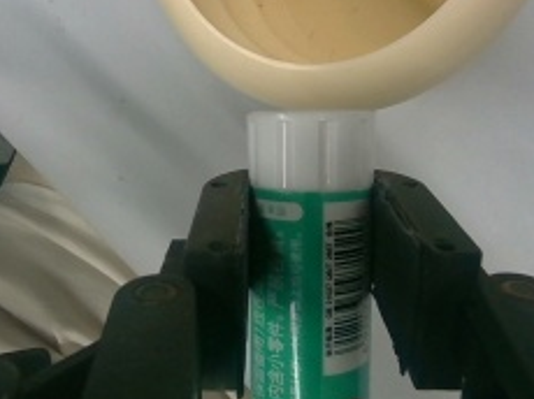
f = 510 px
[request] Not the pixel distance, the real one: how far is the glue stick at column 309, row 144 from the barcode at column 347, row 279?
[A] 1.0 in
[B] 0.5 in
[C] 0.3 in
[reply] A
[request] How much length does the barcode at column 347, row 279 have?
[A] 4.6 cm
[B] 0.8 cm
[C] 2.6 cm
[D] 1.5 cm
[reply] C
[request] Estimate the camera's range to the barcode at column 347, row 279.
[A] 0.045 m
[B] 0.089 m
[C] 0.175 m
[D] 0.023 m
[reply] B
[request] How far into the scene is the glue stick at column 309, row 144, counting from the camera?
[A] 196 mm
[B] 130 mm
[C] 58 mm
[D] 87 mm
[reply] D
